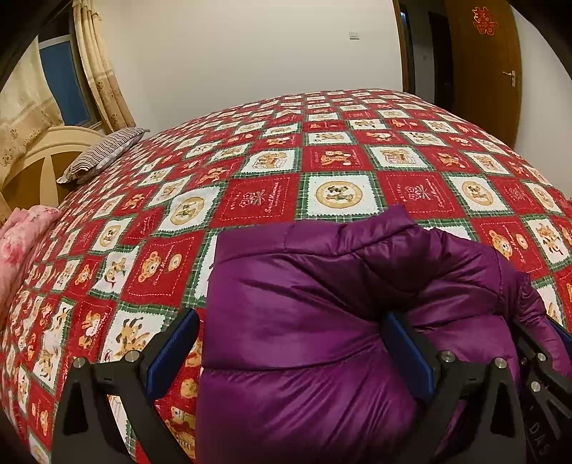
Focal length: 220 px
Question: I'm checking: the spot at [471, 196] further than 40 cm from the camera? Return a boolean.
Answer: False

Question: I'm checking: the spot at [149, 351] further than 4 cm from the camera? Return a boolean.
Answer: True

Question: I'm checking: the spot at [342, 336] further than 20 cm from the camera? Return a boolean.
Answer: False

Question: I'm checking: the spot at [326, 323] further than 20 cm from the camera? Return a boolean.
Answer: False

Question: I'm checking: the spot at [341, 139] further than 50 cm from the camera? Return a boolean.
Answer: False

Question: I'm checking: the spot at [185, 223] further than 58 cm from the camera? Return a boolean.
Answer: False

